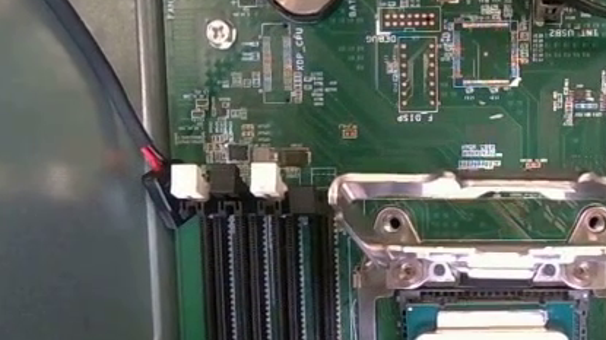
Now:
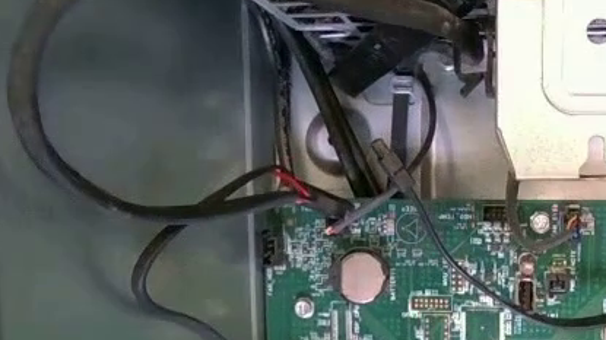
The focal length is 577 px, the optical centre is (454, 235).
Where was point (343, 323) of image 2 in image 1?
[280, 55]
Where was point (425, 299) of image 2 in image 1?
[401, 14]
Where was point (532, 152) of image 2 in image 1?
out of view
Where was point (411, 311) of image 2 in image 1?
[379, 33]
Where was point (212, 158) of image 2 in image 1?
out of view
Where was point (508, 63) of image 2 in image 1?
out of view
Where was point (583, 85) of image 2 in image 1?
out of view
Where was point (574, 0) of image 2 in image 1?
out of view
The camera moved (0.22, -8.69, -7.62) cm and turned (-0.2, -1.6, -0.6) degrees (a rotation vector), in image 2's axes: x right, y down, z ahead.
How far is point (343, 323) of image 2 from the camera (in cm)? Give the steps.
Same point in image 1: (280, 55)
Lens distortion: small
Without the rotation = (280, 55) rotated by (0.2, 1.6, 0.6) degrees = (299, 53)
Disparity in y = 53 − 323 = -270 px
Pixels from centre = 53 − 235 = -182 px
Depth = (focal length × move down − pixels from centre × move ahead) ÷ disparity = (577 × (-8.69) − (-182) × (-7.62)) ÷ (-270) = (-5014.13 − 1386.84) ÷ (-270) = -6400.97 ÷ (-270) = 23.7 cm
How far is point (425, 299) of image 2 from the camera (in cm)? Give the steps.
Same point in image 1: (401, 14)
Lens distortion: small
Without the rotation = (401, 14) rotated by (0.2, 1.6, 0.6) degrees = (419, 12)
Disparity in y = 12 − 299 = -287 px
Pixels from centre = 12 − 235 = -223 px
Depth = (focal length × move down − pixels from centre × move ahead) ÷ disparity = (577 × (-8.69) − (-223) × (-7.62)) ÷ (-287) = (-5014.13 − 1699.26) ÷ (-287) = -6713.39 ÷ (-287) = 23.4 cm
